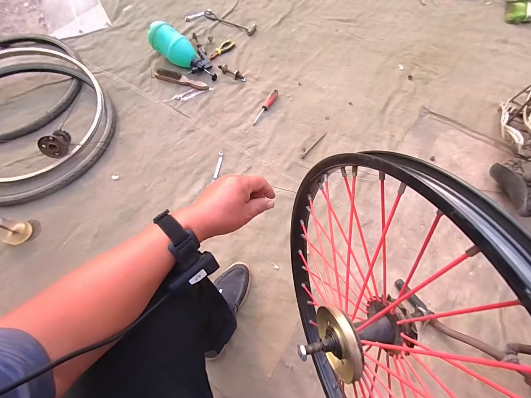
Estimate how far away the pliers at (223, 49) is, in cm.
123.9
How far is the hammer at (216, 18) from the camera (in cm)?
132.7
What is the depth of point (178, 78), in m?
1.137
